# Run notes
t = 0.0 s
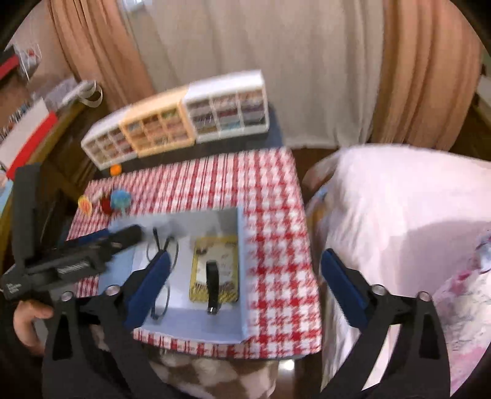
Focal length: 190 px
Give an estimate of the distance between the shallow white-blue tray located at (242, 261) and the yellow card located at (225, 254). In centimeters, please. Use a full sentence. Between the shallow white-blue tray located at (242, 261) and the yellow card located at (225, 254), the distance is 7.8 centimetres.
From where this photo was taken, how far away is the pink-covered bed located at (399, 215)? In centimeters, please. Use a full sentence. From the lens, the pink-covered bed located at (399, 215) is about 28.8 centimetres away.
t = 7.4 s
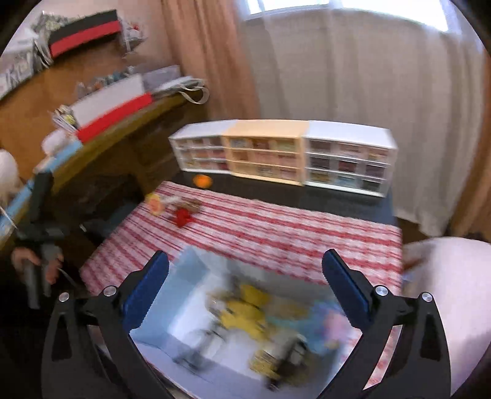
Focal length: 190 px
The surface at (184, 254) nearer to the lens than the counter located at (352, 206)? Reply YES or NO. YES
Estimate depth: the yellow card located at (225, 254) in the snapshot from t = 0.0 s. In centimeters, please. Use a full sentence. The picture puts the yellow card located at (225, 254) in the snapshot from t = 0.0 s at a depth of 26.5 centimetres.
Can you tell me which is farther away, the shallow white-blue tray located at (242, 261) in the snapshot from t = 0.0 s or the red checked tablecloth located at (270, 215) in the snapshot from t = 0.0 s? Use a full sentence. Seen from the camera, of the shallow white-blue tray located at (242, 261) in the snapshot from t = 0.0 s and the red checked tablecloth located at (270, 215) in the snapshot from t = 0.0 s the further one is the red checked tablecloth.
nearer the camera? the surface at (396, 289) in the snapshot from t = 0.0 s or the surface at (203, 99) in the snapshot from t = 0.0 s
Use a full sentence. Between the surface at (396, 289) in the snapshot from t = 0.0 s and the surface at (203, 99) in the snapshot from t = 0.0 s, the one closer to the camera is the surface at (396, 289) in the snapshot from t = 0.0 s.
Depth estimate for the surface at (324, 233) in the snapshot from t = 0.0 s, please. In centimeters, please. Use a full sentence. The distance from the camera to the surface at (324, 233) in the snapshot from t = 0.0 s is 41.1 centimetres.
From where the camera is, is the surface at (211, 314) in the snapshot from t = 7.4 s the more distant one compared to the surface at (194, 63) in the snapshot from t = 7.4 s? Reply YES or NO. NO
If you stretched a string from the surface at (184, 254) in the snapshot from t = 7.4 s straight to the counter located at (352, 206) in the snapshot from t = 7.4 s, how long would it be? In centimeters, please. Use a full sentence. The distance from the surface at (184, 254) in the snapshot from t = 7.4 s to the counter located at (352, 206) in the snapshot from t = 7.4 s is 31.1 centimetres.
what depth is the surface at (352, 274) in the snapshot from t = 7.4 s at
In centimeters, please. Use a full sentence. The depth of the surface at (352, 274) in the snapshot from t = 7.4 s is 7.5 centimetres.
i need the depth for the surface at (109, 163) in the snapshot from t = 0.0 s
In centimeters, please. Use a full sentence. Relative to the camera, the surface at (109, 163) in the snapshot from t = 0.0 s sits at a depth of 48.2 centimetres.
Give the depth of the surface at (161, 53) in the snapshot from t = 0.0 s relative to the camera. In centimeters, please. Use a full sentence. The distance from the camera to the surface at (161, 53) in the snapshot from t = 0.0 s is 65.9 centimetres.
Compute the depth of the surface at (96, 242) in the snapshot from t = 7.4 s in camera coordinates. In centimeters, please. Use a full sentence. The estimated depth of the surface at (96, 242) in the snapshot from t = 7.4 s from the camera is 47.4 centimetres.
